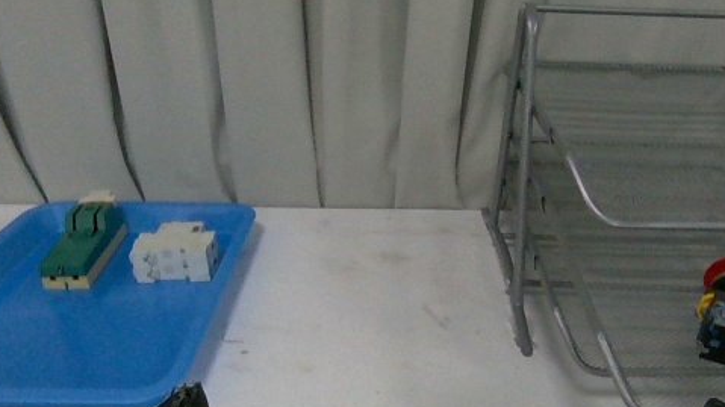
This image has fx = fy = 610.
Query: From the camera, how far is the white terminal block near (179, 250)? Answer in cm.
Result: approximately 61 cm
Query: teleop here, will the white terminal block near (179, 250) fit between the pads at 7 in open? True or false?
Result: true
